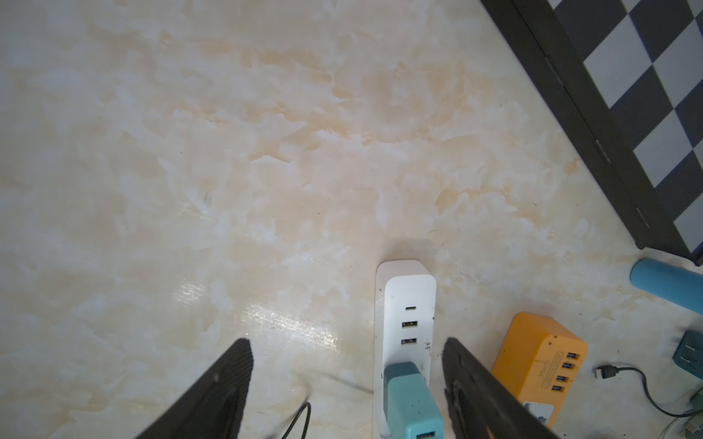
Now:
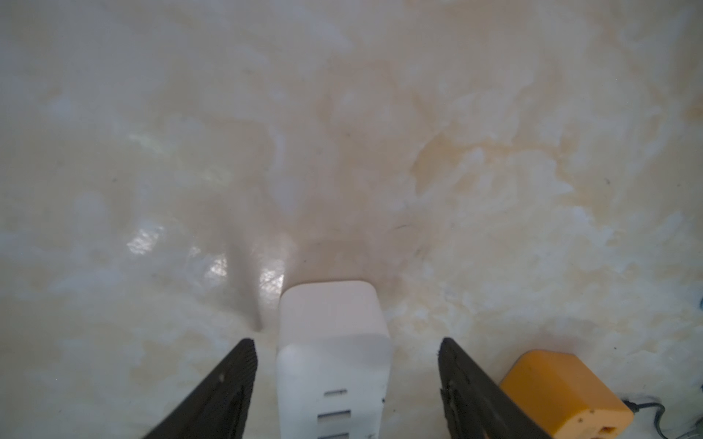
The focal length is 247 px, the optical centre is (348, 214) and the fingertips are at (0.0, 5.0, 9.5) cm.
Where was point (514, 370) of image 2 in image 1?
[512, 326]
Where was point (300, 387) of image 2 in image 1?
[394, 303]
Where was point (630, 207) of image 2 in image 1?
[553, 217]
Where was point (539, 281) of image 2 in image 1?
[513, 262]
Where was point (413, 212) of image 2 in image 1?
[438, 223]
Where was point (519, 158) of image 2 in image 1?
[485, 196]
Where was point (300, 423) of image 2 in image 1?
[393, 326]
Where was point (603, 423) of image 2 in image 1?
[568, 350]
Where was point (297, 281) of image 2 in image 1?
[384, 260]
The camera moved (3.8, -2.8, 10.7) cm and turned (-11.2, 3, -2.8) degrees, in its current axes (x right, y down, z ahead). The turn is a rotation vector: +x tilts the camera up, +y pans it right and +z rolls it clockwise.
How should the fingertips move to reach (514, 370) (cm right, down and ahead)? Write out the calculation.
In image 1: (512, 326)
Lens distortion: small
Corrected for the turn = (512, 326) rotated by (11.2, -3, 2.8) degrees = (480, 276)
Parallax in y = 276 - 370 = -94 px
Pixels from centre = 276 - 214 = 62 px
Depth = (focal length * move down - pixels from centre * move ahead) / parallax = (247 * (-2.8) - 62 * 10.7) / (-94) = (-691.6 - 663.4) / (-94) = -1355 / (-94) = 14.4 cm
Right of the camera ≈ 9.7 cm
Down from the camera ≈ 8.5 cm
Offset = (right, down, depth) - fingertips = (9.7, 8.5, 14.4) - (0.0, 5.0, 9.5) = (9.7, 3.5, 4.9) cm
Between the fingers? no
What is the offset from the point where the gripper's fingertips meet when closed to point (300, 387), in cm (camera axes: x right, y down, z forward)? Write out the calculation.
In image 1: (394, 303)
Lens distortion: small
Corrected for the turn = (394, 303) rotated by (11.2, -3, 2.8) degrees = (376, 253)
Parallax in y = 253 - 387 = -134 px
Pixels from centre = 253 - 214 = 39 px
Depth = (focal length * move down - pixels from centre * move ahead) / parallax = (247 * (-2.8) - 39 * 10.7) / (-134) = (-691.6 - 417.3) / (-134) = -1108.9 / (-134) = 8.3 cm
Right of the camera ≈ -1.6 cm
Down from the camera ≈ 5.5 cm
Offset = (right, down, depth) - fingertips = (-1.6, 5.5, 8.3) - (0.0, 5.0, 9.5) = (-1.6, 0.5, -1.2) cm
Between the fingers? yes
